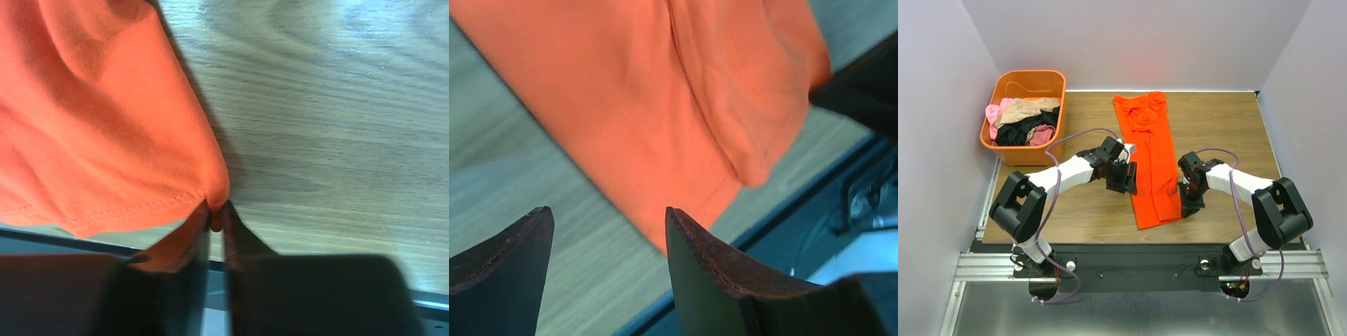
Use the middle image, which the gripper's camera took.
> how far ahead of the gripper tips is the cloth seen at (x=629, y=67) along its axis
Approx. 3.2 inches
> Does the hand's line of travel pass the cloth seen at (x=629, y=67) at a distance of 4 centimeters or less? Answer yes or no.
Yes
